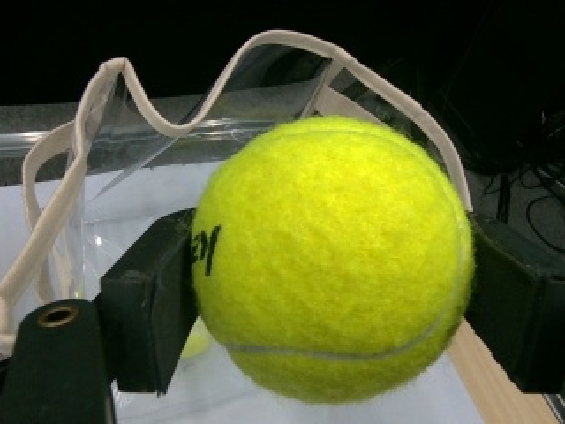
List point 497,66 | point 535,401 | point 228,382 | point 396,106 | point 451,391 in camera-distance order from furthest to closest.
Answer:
1. point 497,66
2. point 535,401
3. point 451,391
4. point 228,382
5. point 396,106

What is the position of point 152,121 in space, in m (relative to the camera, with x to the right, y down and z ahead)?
(-0.080, -0.056, 0.239)

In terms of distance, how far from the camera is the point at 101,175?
42.3cm

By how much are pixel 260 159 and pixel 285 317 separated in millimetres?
32

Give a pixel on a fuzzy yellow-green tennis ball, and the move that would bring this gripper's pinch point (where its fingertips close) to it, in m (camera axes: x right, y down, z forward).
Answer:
[331,258], offset (-0.003, 0.002, -0.043)

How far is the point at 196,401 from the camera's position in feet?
1.056

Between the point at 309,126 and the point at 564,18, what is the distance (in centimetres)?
141.9

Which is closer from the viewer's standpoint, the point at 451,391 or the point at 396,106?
the point at 396,106

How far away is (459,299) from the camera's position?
78mm

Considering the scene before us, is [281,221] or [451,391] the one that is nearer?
[281,221]

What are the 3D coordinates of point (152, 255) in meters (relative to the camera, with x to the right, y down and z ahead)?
(-0.026, 0.009, 0.076)

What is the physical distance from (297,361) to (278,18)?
116.9 centimetres

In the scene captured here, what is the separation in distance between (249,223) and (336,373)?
0.110 feet

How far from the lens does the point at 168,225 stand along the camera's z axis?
3.55 inches

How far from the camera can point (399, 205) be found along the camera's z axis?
72 millimetres

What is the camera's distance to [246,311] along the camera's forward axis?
7.6 centimetres

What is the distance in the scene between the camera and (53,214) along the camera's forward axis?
167 millimetres

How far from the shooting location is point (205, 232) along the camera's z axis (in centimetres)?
8.3
